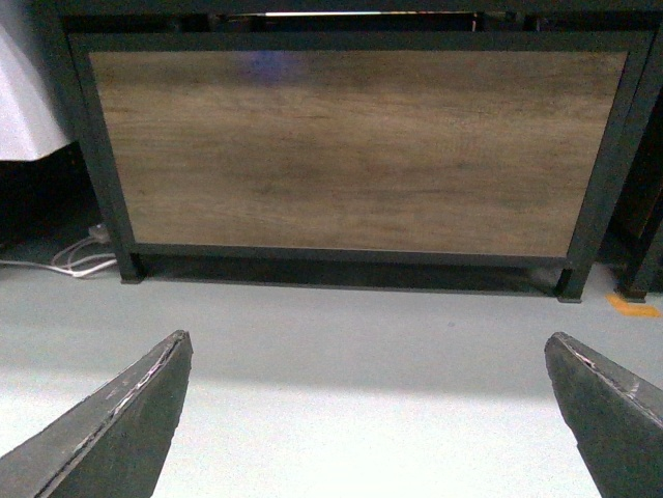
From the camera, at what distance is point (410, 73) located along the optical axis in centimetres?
70.8

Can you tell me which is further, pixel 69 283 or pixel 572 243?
pixel 69 283

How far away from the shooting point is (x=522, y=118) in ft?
2.409

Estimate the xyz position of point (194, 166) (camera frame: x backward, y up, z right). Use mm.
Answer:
(-833, 177, -278)

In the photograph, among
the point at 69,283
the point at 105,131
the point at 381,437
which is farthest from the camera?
the point at 69,283

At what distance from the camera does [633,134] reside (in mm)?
750

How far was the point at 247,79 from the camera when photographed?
0.741 metres

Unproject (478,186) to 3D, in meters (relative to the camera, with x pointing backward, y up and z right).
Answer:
(-0.807, 0.133, 0.287)

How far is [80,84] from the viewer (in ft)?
2.536

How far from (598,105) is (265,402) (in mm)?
779

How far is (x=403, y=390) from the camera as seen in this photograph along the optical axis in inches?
28.82

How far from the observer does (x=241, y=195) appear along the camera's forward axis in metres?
0.860

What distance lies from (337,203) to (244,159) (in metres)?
0.204

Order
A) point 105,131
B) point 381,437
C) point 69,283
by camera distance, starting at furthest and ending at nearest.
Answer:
1. point 69,283
2. point 105,131
3. point 381,437

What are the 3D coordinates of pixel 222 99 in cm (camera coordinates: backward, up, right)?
(-75.5, 28.5, -20.1)

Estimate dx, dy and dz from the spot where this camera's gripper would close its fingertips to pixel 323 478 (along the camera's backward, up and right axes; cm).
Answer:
(-49.4, -30.3, -1.9)

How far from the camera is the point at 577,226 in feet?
2.772

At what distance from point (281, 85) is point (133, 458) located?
0.743 meters

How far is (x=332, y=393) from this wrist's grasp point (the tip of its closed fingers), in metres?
0.669

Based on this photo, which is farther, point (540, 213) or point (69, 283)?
point (69, 283)

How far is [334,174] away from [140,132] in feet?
1.275

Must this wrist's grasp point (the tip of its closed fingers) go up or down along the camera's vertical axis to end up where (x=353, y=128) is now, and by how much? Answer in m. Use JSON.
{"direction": "up", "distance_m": 0.256}

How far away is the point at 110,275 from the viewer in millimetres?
1093

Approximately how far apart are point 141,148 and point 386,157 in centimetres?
48.9

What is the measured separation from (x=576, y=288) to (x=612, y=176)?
26.6 centimetres

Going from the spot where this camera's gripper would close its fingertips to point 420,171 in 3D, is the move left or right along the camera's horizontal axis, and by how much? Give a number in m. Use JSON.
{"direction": "right", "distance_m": 0.164}

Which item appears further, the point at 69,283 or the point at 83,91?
the point at 69,283
